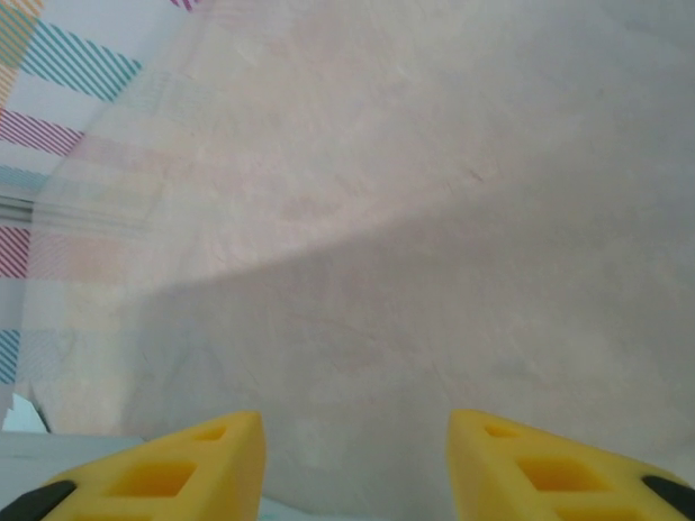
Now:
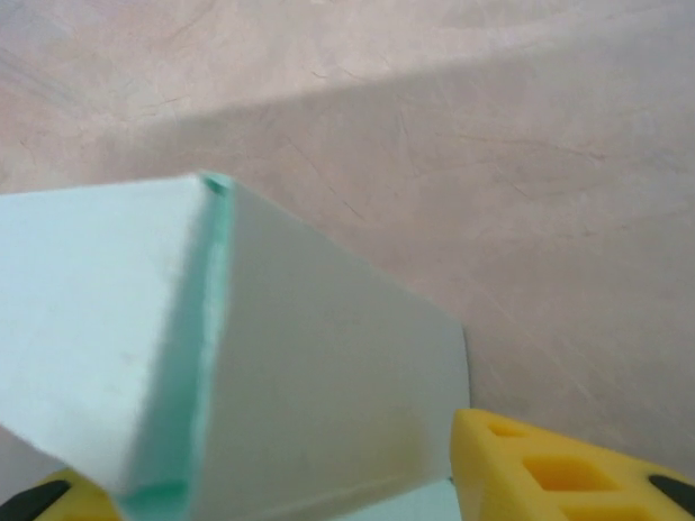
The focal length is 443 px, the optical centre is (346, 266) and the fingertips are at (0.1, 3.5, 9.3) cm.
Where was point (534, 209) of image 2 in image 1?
[343, 379]
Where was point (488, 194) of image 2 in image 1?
[318, 366]
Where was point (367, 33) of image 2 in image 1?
[242, 223]
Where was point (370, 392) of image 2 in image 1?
out of view
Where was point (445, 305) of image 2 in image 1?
[307, 456]
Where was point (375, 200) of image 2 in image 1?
[262, 369]
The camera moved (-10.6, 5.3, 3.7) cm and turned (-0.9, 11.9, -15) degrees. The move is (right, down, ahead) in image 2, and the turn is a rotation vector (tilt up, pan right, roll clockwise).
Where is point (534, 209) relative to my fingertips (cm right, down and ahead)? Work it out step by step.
Same point in image 1: (343, 379)
Lens distortion: small
Without the rotation = (343, 379) rotated by (0.9, -11.9, 15) degrees = (221, 358)
Parallax in x = 221 - 534 = -313 px
Pixels from centre = 221 - 346 = -125 px
Depth = (focal length * move right - pixels from centre * move ahead) / parallax = (443 * (-10.6) - (-125) * 3.7) / (-313) = (-4695.8 - (-462.5)) / (-313) = -4233.3 / (-313) = 13.5 cm
Right of the camera = (x - centre x) * depth / focal length = (534 - 346) * 13.5 / 443 = 5.7 cm
Down from the camera = (y - centre y) * depth / focal length = (209 - 266) * 13.5 / 443 = -1.7 cm
From the fingertips = (right, down, depth) - fingertips = (5.7, -1.7, 13.5) - (0.1, 3.5, 9.3) = (5.6, -5.2, 4.2) cm
Would closing now pinch that exact spot? no
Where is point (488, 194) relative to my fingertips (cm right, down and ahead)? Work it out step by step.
Same point in image 1: (318, 366)
Lens distortion: small
Without the rotation = (318, 366) rotated by (0.9, -11.9, 15) degrees = (199, 339)
Parallax in x = 199 - 488 = -289 px
Pixels from centre = 199 - 346 = -147 px
Depth = (focal length * move right - pixels from centre * move ahead) / parallax = (443 * (-10.6) - (-147) * 3.7) / (-289) = (-4695.8 - (-543.9)) / (-289) = -4151.9 / (-289) = 14.4 cm
Right of the camera = (x - centre x) * depth / focal length = (488 - 346) * 14.4 / 443 = 4.6 cm
Down from the camera = (y - centre y) * depth / focal length = (194 - 266) * 14.4 / 443 = -2.3 cm
From the fingertips = (right, down, depth) - fingertips = (4.6, -2.3, 14.4) - (0.1, 3.5, 9.3) = (4.5, -5.8, 5.1) cm
Would closing now pinch that exact spot? no
